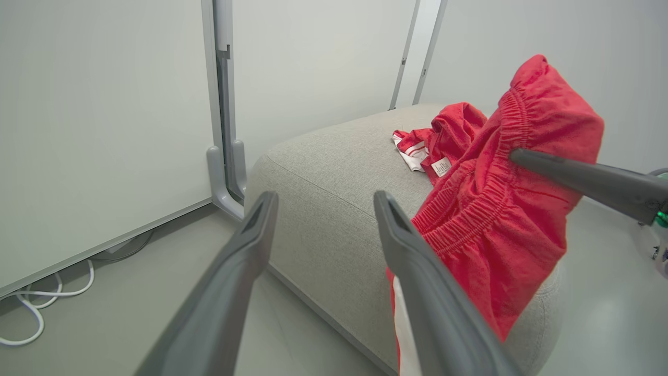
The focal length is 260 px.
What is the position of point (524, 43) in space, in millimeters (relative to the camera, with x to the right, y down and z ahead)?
(782, -571, 1017)

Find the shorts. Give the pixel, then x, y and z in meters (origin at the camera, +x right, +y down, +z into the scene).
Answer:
(501, 219), at (0.106, 0.024, 0.160)

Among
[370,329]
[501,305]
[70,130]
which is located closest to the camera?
[501,305]

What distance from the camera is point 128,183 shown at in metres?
0.56

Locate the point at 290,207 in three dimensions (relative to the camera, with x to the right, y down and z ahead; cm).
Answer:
(-7.7, 4.5, 43.9)

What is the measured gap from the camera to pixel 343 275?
1.293ft

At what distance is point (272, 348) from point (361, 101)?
1.06 m

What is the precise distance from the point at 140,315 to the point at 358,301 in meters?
0.48

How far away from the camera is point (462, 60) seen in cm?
119.7

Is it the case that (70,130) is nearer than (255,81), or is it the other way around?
(70,130)

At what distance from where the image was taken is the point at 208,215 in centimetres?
81.3

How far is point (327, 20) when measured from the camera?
2.762 ft

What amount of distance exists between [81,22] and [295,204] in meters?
0.48

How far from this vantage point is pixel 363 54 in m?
1.08

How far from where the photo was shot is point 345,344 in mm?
523

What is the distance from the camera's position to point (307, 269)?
45.0 centimetres

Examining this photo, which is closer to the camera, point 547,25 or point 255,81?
point 255,81

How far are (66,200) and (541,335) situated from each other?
80.6cm
